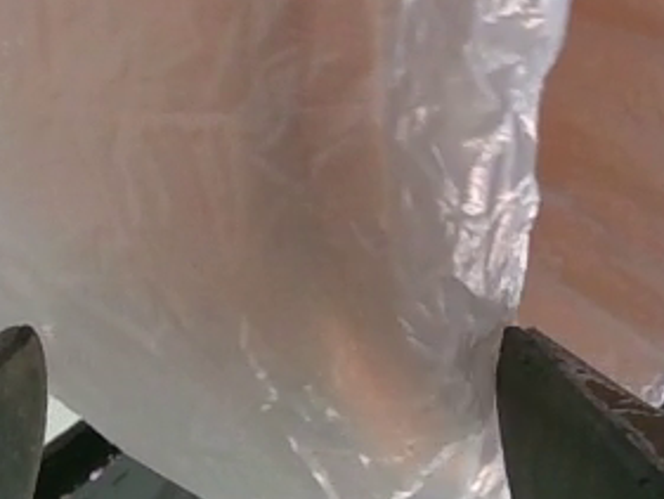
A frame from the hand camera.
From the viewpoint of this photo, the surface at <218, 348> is 14 cm away.
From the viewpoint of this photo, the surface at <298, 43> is 12 cm away.
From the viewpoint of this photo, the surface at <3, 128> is 14 cm away.
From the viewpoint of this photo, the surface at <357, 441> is 14 cm away.
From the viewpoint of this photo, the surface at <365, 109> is 12 cm away.
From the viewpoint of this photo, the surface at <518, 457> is 14 cm away.
